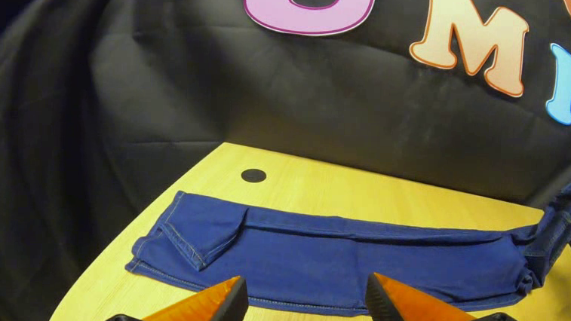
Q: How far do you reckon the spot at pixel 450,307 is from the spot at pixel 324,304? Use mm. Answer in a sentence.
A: distance from the spot at pixel 450,307 to the spot at pixel 324,304 is roughly 228 millimetres
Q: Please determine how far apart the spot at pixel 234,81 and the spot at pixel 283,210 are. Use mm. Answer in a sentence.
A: The spot at pixel 234,81 and the spot at pixel 283,210 sit about 354 millimetres from each other.
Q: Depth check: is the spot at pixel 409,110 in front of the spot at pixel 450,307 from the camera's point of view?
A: no
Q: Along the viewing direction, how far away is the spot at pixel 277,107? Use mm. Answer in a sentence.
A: The spot at pixel 277,107 lies at roughly 548 millimetres from the camera.
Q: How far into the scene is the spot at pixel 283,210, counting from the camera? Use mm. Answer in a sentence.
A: From the lens, the spot at pixel 283,210 is about 430 millimetres away.
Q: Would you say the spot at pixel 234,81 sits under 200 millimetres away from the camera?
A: no
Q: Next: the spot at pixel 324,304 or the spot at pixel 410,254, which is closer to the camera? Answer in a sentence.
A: Comparing the spot at pixel 324,304 and the spot at pixel 410,254, the smaller distance from the camera belongs to the spot at pixel 324,304.
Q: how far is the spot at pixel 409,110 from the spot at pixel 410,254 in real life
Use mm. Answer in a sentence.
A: A straight line from the spot at pixel 410,254 to the spot at pixel 409,110 would be 335 millimetres long.
